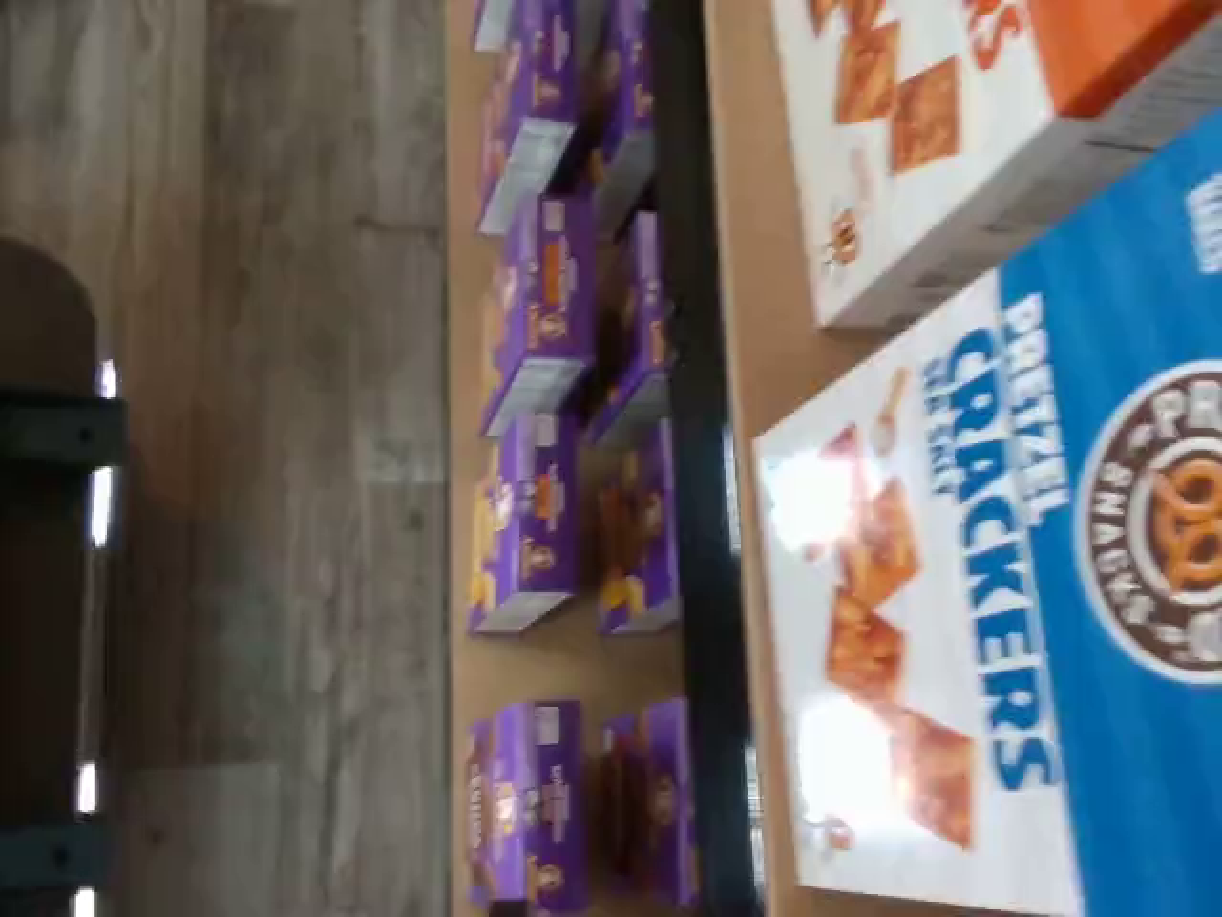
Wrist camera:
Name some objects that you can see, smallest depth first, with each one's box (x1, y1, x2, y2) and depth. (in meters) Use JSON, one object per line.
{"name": "blue pretzel cracker box", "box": [754, 115, 1222, 917], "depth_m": 0.257}
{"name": "orange and white cracker box", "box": [773, 0, 1222, 327], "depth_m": 0.334}
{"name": "small purple snack box", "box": [489, 701, 590, 913], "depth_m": 0.764}
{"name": "small purple snack box", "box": [642, 697, 699, 906], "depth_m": 0.819}
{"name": "small purple snack box", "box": [468, 415, 580, 634], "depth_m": 0.820}
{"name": "small purple snack box", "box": [481, 195, 596, 436], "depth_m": 0.871}
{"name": "small purple snack box", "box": [464, 720, 493, 907], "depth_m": 0.909}
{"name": "small purple snack box", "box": [598, 714, 647, 888], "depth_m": 0.917}
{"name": "small purple snack box", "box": [598, 420, 682, 634], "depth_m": 0.918}
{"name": "small purple snack box", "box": [477, 0, 579, 235], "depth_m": 0.922}
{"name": "small purple snack box", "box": [588, 212, 670, 447], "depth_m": 0.933}
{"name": "small purple snack box", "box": [590, 0, 655, 239], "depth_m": 1.007}

